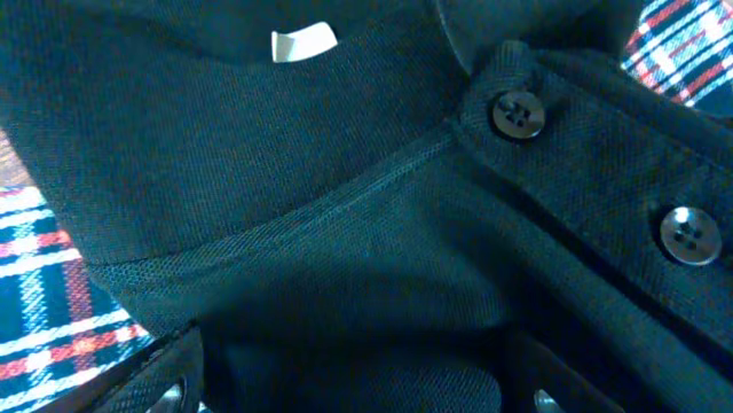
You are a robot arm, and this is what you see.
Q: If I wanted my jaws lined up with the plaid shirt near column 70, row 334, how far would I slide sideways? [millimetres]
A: Left: 90 mm
